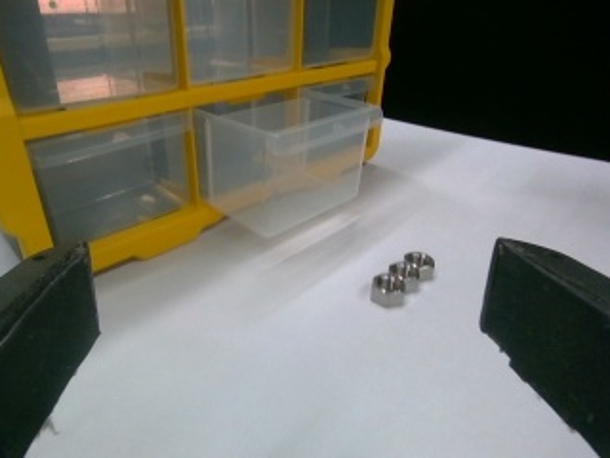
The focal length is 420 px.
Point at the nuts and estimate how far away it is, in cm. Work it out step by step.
Location: (403, 275)
Edges: (391, 265), (413, 292)
Size in the image = √((413 - 391)² + (292 - 265)²) = 35 px
Real size ≈ 2.3 cm
Distance from the camera = focal length · real size / size in the image = 420 · 2.3 / 35 = 27.6 cm
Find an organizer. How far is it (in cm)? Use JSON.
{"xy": [128, 113], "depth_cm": 28.1}
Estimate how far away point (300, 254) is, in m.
0.329
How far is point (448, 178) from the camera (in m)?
0.462
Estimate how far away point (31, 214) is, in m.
0.252
